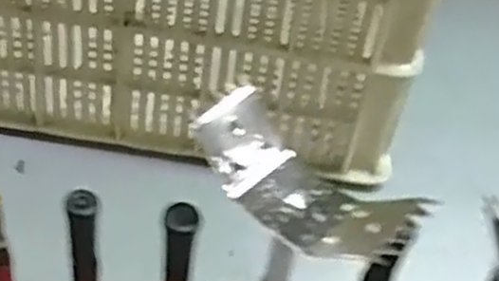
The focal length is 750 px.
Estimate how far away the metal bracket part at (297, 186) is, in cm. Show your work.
Edges: (195, 119), (402, 248)
True size ≈ 11.8 cm
Size in pixels = √((402 − 195)² + (248 − 119)²) = 244 px
Depth = focal length × true size ÷ size in pixels = 750 × 11.8 ÷ 244 = 36.3 cm
